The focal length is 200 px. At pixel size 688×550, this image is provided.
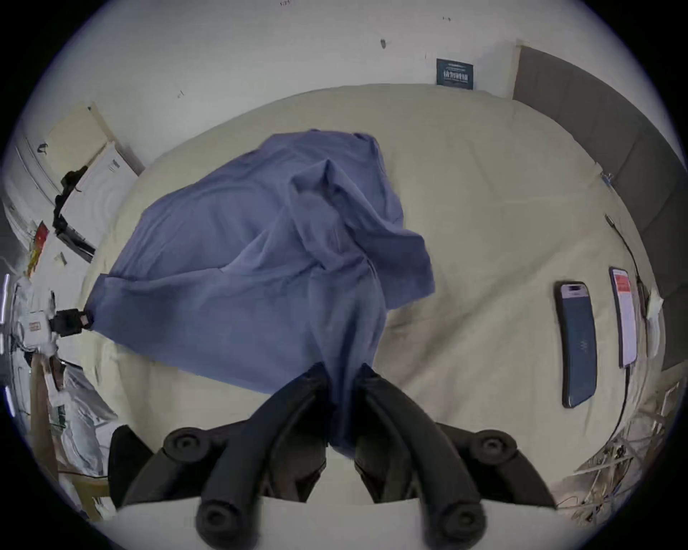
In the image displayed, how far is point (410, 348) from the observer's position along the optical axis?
16.2cm

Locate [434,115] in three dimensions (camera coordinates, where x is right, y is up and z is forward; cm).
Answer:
(20.0, 35.7, 33.1)

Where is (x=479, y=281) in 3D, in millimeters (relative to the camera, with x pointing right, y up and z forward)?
(135, -6, 174)

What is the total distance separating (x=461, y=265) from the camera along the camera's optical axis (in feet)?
0.603

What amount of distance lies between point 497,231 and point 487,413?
194 millimetres

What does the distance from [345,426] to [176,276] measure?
0.277 metres

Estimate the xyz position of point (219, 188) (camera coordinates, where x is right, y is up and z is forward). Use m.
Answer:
(-0.221, 0.154, 0.296)

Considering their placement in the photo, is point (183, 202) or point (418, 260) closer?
point (418, 260)

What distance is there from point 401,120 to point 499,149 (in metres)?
0.203

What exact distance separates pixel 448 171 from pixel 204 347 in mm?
384

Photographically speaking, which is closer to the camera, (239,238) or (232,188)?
(239,238)

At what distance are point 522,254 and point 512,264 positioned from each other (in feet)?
0.081

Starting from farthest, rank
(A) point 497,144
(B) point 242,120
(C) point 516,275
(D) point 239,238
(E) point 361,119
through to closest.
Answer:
(B) point 242,120 → (E) point 361,119 → (A) point 497,144 → (D) point 239,238 → (C) point 516,275

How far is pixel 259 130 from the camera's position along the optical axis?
42.8cm

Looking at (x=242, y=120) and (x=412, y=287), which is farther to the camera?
(x=242, y=120)

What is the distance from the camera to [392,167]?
0.258m

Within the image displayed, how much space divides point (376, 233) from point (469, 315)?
0.117 m

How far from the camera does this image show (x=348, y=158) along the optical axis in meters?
0.261

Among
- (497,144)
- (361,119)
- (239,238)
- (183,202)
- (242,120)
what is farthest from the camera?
(242,120)

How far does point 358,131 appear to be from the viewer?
323 mm

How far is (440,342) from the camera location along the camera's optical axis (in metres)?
0.159

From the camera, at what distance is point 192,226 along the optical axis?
0.893 feet

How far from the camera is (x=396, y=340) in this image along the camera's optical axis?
16.7 cm
